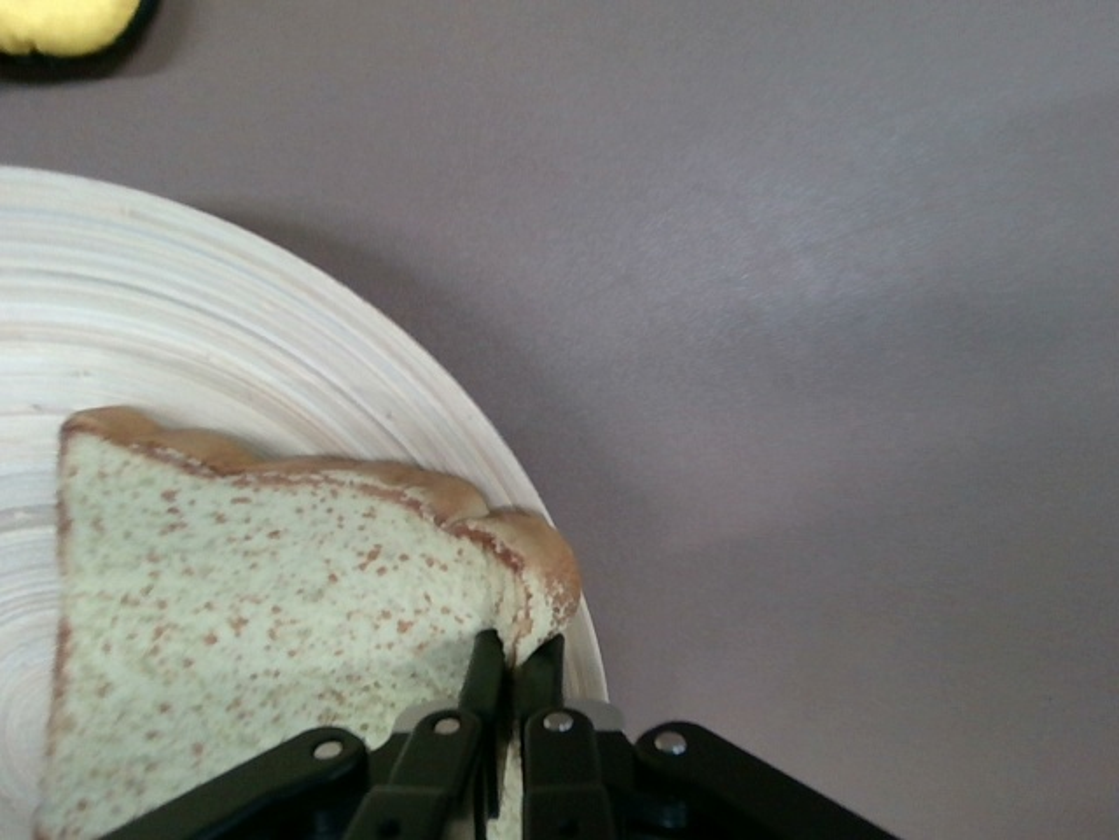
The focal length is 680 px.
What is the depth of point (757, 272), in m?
0.208
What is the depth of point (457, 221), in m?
0.200
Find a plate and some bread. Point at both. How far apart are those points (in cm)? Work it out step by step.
Plate: at (142, 301), depth ≈ 15.5 cm
Bread: at (254, 602), depth ≈ 15.8 cm
Gap in the image plane ≈ 7.4 cm
Depth gap = 15.8 − 15.5 = 0.3 cm
Straight-line distance = √(gap in the image plane² + depth gap²) = √(7.4² + 0.3²) = 7.4 cm
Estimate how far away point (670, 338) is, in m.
0.207
